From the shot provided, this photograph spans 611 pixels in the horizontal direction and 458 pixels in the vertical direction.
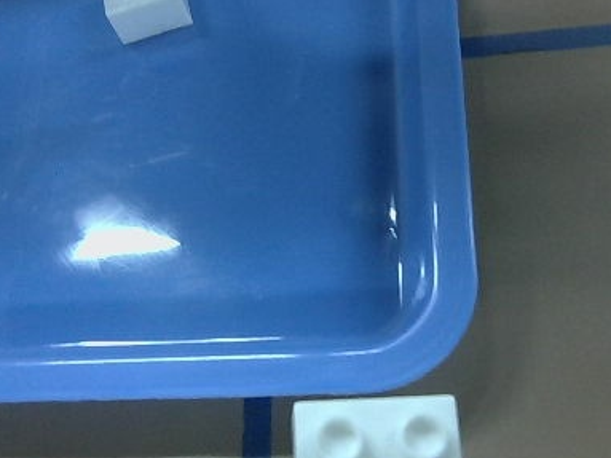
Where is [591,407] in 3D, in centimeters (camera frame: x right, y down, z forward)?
(9.3, 5.8, 23.9)

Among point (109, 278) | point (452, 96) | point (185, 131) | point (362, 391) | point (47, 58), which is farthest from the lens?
point (47, 58)

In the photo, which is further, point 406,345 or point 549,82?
point 549,82

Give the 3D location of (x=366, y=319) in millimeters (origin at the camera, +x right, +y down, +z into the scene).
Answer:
(22, 32, 263)

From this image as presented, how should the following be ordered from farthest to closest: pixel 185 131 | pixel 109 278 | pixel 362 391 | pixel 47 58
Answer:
pixel 47 58 → pixel 185 131 → pixel 109 278 → pixel 362 391

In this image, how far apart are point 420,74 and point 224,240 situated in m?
0.096

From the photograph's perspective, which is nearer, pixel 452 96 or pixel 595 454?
pixel 595 454

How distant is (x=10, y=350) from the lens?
0.279 meters

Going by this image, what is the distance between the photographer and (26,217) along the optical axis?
305 mm

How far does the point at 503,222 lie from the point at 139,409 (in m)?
0.148

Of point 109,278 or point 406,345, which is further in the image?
point 109,278

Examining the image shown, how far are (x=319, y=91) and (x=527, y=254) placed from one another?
107 millimetres

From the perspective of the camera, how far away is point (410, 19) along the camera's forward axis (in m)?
0.287

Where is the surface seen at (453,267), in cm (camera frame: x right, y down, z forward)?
(4.7, 1.2, 23.2)

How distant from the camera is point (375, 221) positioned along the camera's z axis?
10.93 inches

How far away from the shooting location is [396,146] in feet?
0.947

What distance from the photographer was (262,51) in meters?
0.318

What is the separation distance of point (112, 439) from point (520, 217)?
6.57 inches

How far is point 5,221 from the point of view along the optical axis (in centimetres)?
30.6

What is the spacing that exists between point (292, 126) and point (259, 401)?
110 mm

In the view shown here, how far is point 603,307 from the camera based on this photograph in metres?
0.251

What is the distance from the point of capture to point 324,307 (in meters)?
0.268

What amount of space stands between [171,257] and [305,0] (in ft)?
0.419
